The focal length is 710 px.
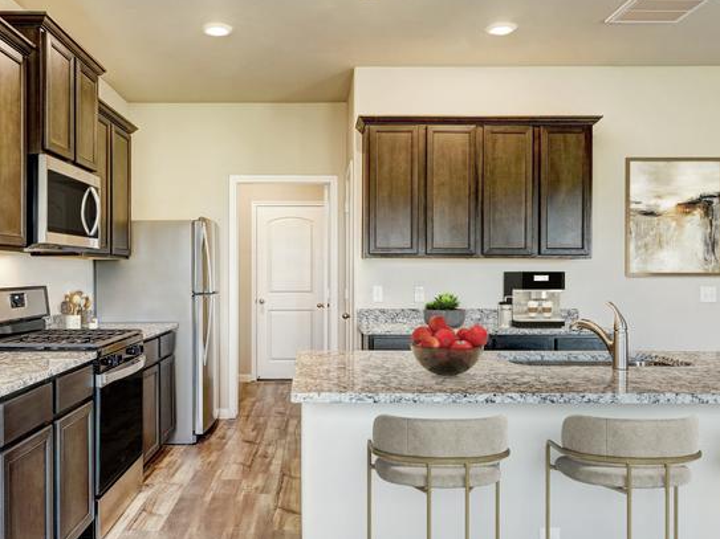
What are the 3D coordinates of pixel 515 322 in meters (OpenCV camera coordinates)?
(1.05, 0.37, 4.85)

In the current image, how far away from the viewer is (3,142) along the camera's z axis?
2885 mm

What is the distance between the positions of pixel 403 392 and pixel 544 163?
3018mm

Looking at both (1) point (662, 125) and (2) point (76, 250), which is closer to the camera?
(2) point (76, 250)

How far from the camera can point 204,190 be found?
5.87 meters

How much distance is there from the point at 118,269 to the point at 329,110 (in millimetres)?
2169

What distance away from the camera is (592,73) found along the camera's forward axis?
5028 mm

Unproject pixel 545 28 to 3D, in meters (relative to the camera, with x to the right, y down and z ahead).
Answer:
(1.07, -1.39, 4.23)

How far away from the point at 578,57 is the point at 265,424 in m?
3.60

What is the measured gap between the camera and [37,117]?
10.4 feet

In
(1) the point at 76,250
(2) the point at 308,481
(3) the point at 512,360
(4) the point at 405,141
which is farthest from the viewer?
(4) the point at 405,141

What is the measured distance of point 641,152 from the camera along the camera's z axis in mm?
5035

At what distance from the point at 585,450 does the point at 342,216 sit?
13.4 feet

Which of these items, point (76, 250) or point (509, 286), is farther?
point (509, 286)

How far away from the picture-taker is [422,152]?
4.72 meters

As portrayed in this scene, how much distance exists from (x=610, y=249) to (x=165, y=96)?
3.57 metres

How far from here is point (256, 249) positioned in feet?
26.6

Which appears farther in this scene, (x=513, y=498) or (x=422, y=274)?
(x=422, y=274)

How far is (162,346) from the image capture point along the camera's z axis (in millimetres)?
4653

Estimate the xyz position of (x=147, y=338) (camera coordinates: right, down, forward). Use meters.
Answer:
(-1.31, 0.43, 4.31)

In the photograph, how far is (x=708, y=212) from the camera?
5.04m

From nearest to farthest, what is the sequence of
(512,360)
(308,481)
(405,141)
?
(308,481) → (512,360) → (405,141)

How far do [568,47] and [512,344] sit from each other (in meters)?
1.91
